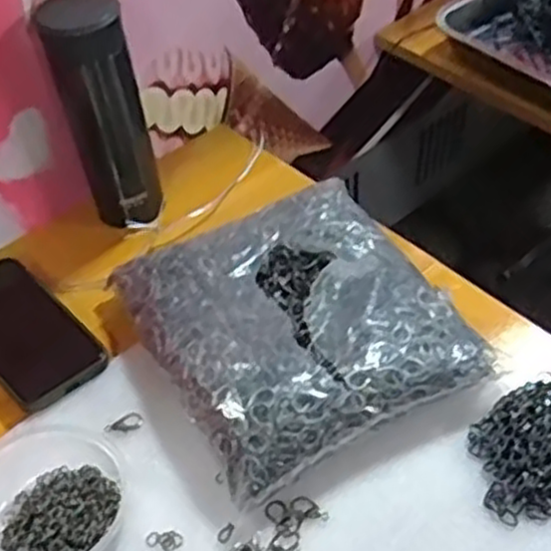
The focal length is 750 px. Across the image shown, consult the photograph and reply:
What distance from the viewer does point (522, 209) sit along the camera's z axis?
1370 mm

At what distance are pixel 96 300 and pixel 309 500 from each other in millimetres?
283

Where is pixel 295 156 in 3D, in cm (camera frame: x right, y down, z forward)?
(2.5, -13.9, 95.5)

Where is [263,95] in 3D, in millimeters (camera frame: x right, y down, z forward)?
(-12, -191, 870)

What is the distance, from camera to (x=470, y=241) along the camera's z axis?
1.291 meters

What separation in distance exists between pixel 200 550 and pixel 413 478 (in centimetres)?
16.0

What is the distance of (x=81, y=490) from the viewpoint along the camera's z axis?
51.5cm

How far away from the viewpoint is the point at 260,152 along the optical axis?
80.9cm

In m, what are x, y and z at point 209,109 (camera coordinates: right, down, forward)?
(-0.068, -0.169, 0.836)

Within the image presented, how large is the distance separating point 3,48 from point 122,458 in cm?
35.7

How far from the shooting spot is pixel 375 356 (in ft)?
1.741

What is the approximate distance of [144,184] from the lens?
29.22 inches

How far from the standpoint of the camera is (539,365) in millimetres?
601

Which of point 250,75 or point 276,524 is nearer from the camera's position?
point 276,524

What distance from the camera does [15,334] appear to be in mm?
640

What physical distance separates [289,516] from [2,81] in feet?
1.451

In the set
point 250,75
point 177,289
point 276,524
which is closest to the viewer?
point 276,524

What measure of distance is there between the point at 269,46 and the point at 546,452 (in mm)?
531

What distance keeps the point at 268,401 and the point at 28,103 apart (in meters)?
0.363

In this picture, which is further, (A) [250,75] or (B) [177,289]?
(A) [250,75]

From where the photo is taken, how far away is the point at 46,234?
739 mm

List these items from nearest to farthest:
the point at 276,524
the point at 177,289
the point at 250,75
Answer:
the point at 276,524, the point at 177,289, the point at 250,75
